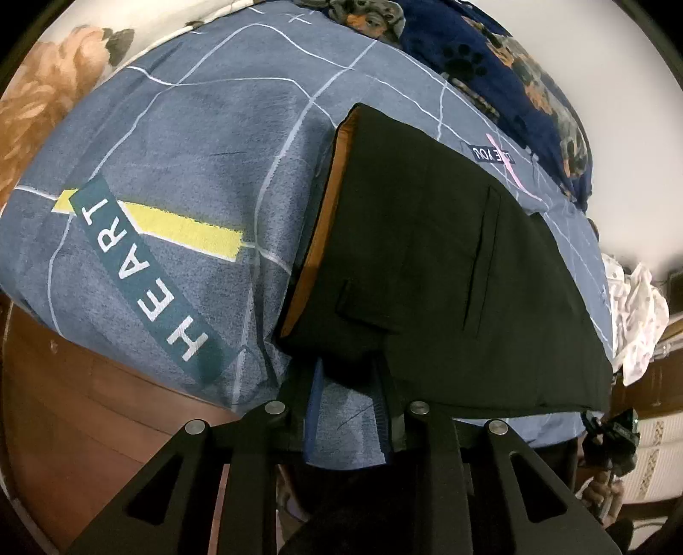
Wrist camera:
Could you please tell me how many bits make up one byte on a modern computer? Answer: Eight bits
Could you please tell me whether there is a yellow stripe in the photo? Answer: Yes, there is a yellow stripe on the left side of the photo.
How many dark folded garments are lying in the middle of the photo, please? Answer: One
If you measured from the camera, how much farther would point <550, 365> be than point <458, 221>, in cm? Answer in JSON. Answer: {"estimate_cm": 4.3}
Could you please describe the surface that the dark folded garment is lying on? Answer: It is lying on a blue-grey fabric cover printed with white lines and lettering.
Which is farther out, point <163, 176> or point <481, 196>? Answer in JSON. Answer: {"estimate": "point <481, 196>"}
Between point <325, 110> and the blue-grey bedsheet @ <179, 144>, which is at greater depth? Answer in JSON. Answer: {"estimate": "point <325, 110>"}
19 cm — is point <147, 336> closer than that to the camera? Answer in JSON. Answer: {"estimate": true}
